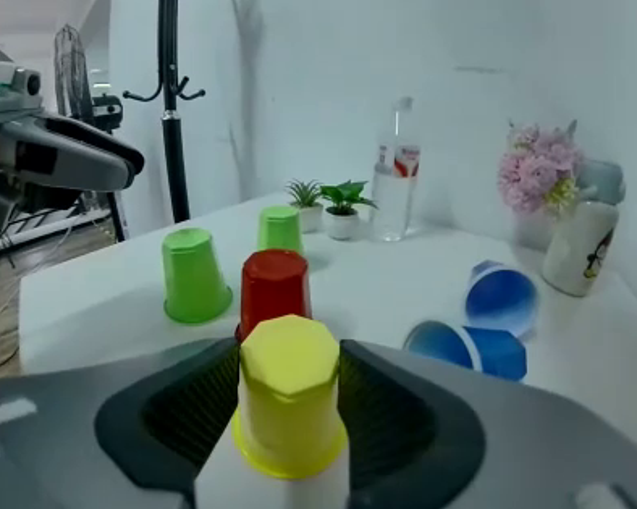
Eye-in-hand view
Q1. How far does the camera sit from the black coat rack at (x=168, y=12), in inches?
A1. Approximately 13.8 inches.

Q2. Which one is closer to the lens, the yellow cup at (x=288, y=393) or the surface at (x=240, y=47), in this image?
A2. Going with the yellow cup at (x=288, y=393).

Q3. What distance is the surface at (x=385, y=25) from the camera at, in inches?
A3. Depth: 14.1 inches.

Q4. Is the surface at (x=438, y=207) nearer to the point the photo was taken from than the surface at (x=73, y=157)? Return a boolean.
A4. False

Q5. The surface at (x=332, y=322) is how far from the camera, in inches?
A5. 9.4 inches from the camera.

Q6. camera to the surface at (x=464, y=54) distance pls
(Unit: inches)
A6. 12.6 inches from the camera.

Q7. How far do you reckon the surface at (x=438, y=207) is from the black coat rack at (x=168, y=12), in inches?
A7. It's about 30.7 inches.

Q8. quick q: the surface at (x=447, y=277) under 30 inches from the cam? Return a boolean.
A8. True

